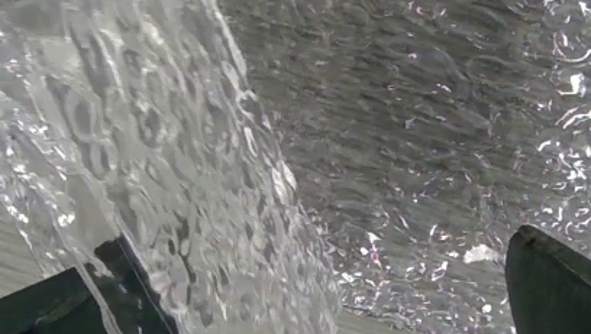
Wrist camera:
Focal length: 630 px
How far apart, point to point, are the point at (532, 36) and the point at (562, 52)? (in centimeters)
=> 0.9 cm
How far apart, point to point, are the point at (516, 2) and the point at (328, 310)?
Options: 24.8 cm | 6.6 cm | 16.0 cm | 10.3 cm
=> 10.3 cm
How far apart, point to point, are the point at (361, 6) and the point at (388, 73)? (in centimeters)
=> 1.9 cm
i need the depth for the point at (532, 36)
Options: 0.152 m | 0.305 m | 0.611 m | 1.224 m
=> 0.152 m
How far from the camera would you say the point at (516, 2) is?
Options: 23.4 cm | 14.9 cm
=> 14.9 cm
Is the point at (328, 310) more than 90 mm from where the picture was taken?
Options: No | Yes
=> Yes
